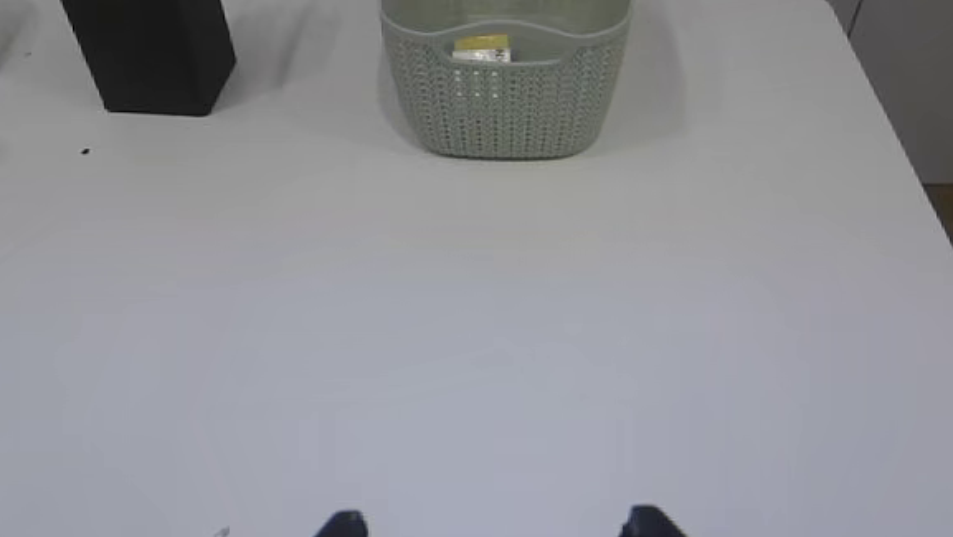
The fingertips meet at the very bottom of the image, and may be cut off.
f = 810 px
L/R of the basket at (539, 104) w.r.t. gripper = right
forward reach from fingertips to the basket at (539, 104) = 40.6 cm
